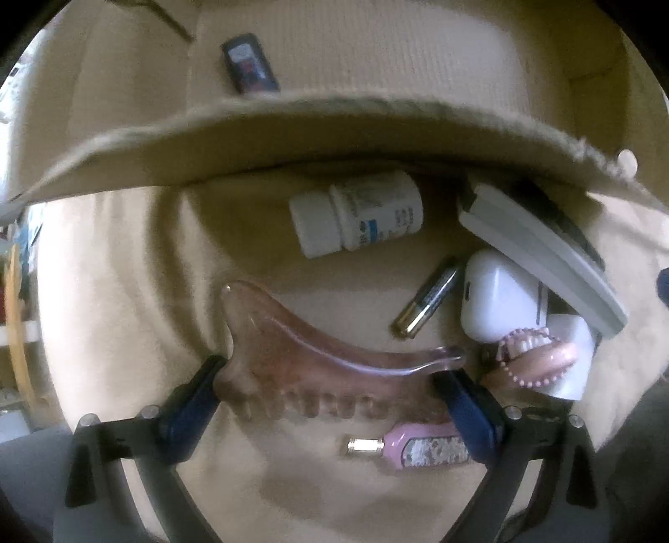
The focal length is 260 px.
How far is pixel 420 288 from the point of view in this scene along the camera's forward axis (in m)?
0.11

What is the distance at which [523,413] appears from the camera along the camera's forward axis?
0.06 meters

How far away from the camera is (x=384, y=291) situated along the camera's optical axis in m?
0.11

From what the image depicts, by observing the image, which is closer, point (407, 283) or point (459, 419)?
point (459, 419)

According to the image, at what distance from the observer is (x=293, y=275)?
0.353 ft

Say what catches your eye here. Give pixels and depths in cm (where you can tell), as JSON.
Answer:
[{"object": "cardboard box", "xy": [293, 138]}, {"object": "tan blanket", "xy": [126, 293], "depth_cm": 10.7}, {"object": "pink comb", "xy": [318, 368], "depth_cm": 9.3}]

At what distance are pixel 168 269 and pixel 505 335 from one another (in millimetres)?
156

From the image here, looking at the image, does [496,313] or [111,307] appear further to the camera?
[111,307]

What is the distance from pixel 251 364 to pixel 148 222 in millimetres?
92

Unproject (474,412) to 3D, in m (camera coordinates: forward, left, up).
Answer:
(0.071, -0.049, -0.044)

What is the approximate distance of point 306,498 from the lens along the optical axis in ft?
0.34

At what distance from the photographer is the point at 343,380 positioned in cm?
9.4

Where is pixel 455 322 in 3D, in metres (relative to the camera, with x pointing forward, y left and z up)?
(0.107, -0.056, -0.018)

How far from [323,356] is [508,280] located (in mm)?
80

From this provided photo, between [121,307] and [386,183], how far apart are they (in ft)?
0.48

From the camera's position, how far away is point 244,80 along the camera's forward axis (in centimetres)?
9.3

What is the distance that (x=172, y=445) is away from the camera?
56 mm
